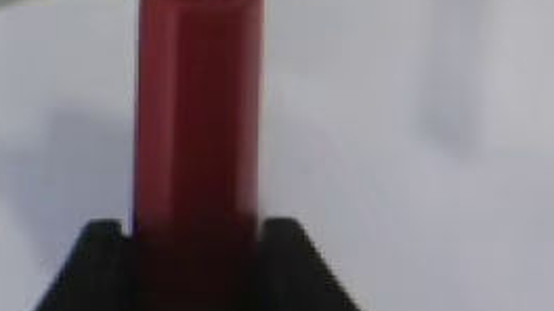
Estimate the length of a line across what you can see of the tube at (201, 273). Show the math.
Real size ≈ 1.1 cm
Opposite edges: (136, 272), (245, 275)
Size in the image = sqrt((245 - 136)^2 + (275 - 272)^2) = 109 px
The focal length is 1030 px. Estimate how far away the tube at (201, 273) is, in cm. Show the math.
Distance from the camera = focal length * real size / size in the image = 1030 * 1.1 / 109 = 10.4 cm
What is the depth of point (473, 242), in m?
0.248
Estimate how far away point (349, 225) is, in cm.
27.0
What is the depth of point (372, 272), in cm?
27.0
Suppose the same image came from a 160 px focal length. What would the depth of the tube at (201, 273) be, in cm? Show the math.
Distance from the camera = focal length * real size / size in the image = 160 * 1.1 / 109 = 1.6 cm
